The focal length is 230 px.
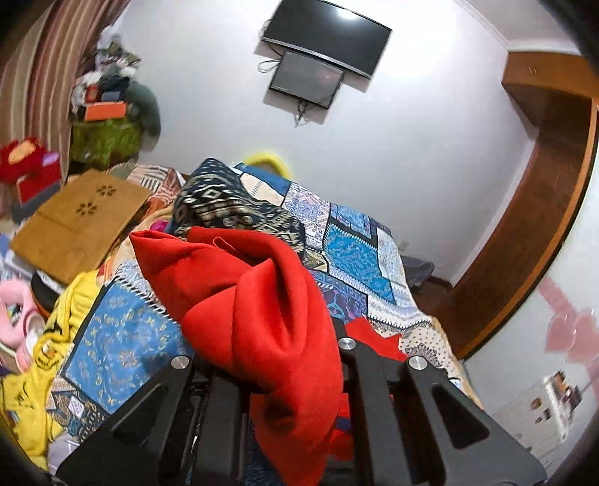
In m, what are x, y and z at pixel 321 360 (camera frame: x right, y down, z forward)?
(0.007, 0.038, 0.066)

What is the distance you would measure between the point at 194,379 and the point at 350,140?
1540 millimetres

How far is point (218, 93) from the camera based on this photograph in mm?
1185

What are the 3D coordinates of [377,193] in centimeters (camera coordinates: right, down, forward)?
(55.9, -34.3, 157.6)

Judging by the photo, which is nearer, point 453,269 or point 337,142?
point 337,142

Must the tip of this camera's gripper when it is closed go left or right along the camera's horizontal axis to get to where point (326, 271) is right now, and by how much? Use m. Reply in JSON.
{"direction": "right", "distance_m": 0.061}

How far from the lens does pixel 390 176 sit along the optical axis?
1.50 metres

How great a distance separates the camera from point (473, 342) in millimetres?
1006

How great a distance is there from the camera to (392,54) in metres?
1.04

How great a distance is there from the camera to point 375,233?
87.1cm

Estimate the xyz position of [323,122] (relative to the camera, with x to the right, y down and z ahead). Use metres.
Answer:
(0.146, -0.757, 1.318)

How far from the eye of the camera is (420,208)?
5.375 ft

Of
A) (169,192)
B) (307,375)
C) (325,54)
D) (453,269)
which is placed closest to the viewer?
(307,375)

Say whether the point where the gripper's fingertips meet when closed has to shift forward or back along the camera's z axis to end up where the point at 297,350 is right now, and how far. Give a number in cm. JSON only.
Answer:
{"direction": "back", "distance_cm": 6.7}

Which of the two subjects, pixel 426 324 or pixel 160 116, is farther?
pixel 160 116

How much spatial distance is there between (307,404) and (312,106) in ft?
4.92

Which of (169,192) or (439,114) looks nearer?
(169,192)

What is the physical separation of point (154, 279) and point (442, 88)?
73.71 inches

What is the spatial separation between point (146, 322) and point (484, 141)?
2.25 metres

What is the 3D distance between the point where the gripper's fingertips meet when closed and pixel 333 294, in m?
0.36

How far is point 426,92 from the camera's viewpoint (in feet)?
3.83

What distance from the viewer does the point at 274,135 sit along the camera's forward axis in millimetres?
1358

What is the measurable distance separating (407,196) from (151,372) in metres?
1.77

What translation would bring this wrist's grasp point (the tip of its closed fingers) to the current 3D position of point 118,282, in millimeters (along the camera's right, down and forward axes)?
(-290, 32, 148)

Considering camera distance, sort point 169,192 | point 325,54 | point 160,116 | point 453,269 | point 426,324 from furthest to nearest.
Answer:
point 453,269
point 160,116
point 325,54
point 169,192
point 426,324

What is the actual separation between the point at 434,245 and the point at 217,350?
7.055 feet

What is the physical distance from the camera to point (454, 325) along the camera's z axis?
1562 mm
